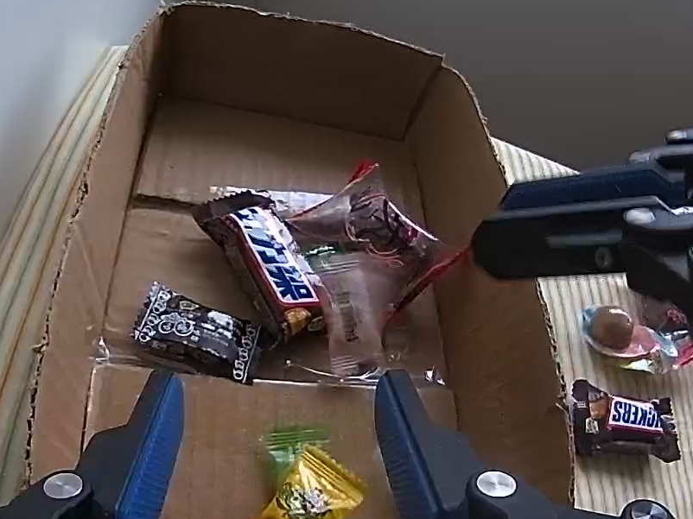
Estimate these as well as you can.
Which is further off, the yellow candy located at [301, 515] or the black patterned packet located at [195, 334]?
the black patterned packet
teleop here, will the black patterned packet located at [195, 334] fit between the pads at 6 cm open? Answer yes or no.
yes
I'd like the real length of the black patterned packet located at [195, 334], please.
5.2 cm
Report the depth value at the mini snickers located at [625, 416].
22.9 cm
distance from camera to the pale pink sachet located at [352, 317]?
22.2 cm
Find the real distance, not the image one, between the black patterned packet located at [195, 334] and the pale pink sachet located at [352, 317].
6.7 cm
